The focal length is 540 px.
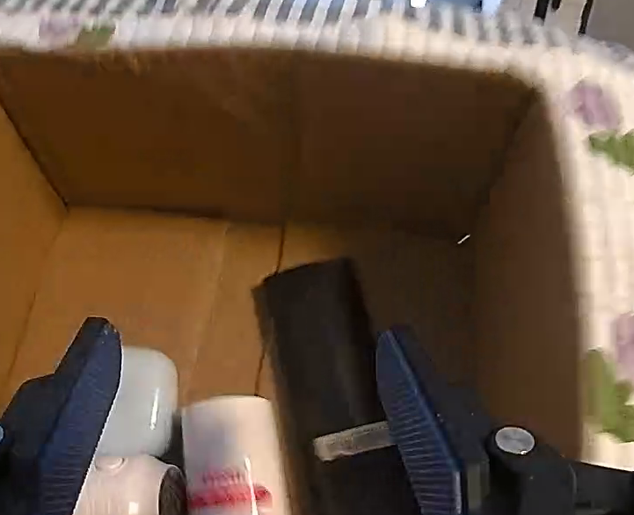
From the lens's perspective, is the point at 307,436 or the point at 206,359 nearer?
the point at 307,436

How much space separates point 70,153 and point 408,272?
6.49 inches

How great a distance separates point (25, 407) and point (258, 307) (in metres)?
0.17

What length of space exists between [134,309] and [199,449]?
83 mm

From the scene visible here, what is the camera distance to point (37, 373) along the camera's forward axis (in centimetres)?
22.4

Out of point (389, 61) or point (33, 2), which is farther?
point (33, 2)

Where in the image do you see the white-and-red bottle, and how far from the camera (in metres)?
[243, 497], 0.176 metres

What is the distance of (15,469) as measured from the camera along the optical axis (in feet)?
0.22

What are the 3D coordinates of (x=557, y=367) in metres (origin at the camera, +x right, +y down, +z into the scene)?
(0.066, 0.031, 0.137)

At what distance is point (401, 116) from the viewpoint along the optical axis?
19.4cm

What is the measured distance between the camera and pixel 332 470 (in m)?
0.20

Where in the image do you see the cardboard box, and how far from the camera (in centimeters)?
(278, 137), 20.9 centimeters

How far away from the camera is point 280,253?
0.845 ft

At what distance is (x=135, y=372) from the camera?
0.20 metres

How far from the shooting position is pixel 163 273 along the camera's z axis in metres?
0.25

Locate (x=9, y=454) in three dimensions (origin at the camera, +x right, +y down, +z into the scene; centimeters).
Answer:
(-4.5, 3.1, 6.9)

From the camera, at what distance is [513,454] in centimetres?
7.7

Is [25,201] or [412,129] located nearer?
[412,129]

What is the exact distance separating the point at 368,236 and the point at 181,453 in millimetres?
130
